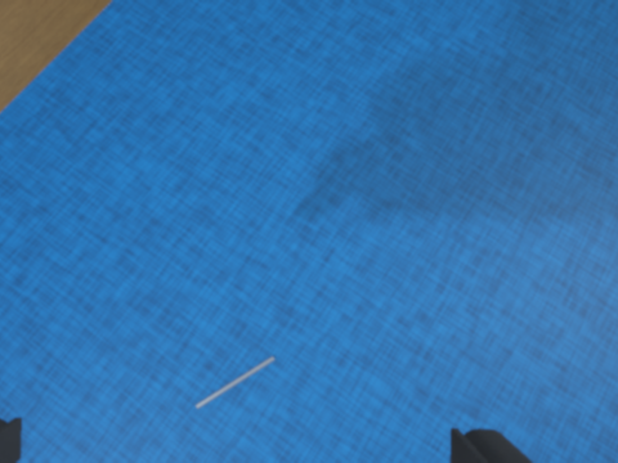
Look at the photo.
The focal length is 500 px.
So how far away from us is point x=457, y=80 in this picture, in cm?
about 45.8 cm

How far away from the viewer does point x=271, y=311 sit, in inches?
about 14.9 in

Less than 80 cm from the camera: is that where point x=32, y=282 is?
yes

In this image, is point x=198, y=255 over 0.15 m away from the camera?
yes

